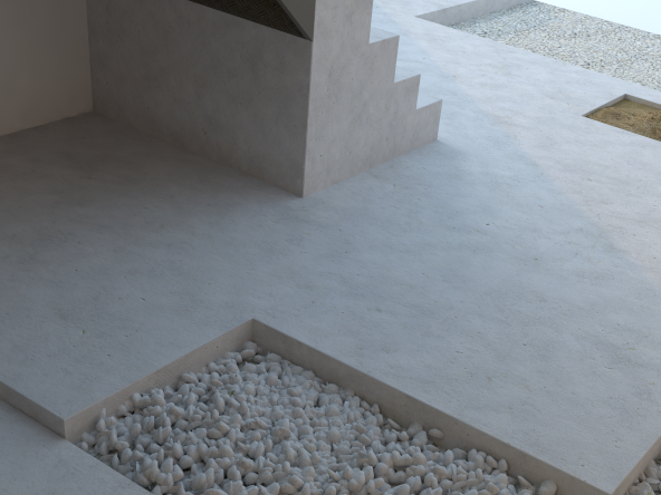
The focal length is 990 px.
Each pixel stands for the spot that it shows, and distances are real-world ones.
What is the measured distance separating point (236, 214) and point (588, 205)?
1421 millimetres

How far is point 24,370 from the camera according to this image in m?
2.66

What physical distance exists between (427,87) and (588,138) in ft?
2.93

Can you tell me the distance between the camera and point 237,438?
2557mm

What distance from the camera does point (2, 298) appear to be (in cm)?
298

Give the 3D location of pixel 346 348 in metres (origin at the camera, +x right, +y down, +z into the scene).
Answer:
(0.05, 0.29, 2.88)

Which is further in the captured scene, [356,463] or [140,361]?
[140,361]

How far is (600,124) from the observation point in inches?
191

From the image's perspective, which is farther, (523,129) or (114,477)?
(523,129)

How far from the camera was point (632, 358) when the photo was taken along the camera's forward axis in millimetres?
2959

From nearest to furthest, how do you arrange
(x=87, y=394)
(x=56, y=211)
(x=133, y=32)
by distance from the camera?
1. (x=87, y=394)
2. (x=56, y=211)
3. (x=133, y=32)

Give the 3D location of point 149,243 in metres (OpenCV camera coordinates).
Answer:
(-0.60, -0.01, 3.36)

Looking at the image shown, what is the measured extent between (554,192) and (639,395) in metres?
1.44

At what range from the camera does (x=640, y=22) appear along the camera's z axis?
10.0m

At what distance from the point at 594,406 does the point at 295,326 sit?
3.00 ft

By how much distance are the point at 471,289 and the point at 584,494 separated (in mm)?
994

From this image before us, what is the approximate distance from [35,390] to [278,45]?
1.61 meters

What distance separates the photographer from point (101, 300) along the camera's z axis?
3015 millimetres

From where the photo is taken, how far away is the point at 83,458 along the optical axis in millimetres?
2448

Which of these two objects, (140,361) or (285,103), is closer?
(140,361)

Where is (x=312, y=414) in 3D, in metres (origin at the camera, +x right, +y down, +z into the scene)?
(-0.05, 0.46, 2.71)

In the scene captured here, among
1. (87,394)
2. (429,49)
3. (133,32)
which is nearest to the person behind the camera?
(87,394)

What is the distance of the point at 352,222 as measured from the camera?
3.64 m
